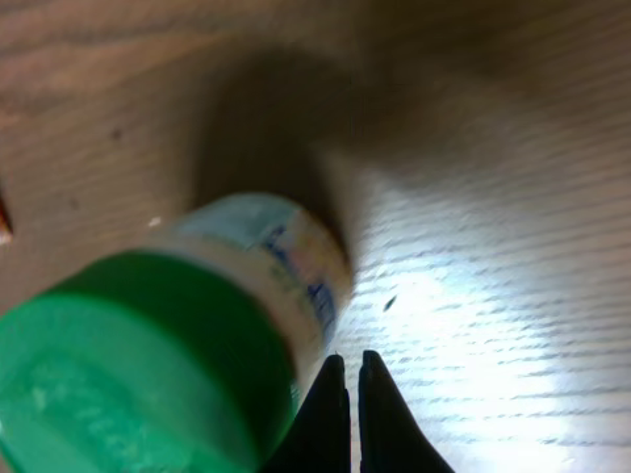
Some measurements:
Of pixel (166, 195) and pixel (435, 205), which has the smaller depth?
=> Pixel (435, 205)
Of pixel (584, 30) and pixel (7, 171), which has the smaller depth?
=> Pixel (584, 30)
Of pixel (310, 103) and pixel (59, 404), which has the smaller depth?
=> Pixel (59, 404)
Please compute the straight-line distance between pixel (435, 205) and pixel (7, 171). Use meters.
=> 0.176 m
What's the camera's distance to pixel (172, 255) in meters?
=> 0.097 m
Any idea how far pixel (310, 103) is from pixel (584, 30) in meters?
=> 0.082 m
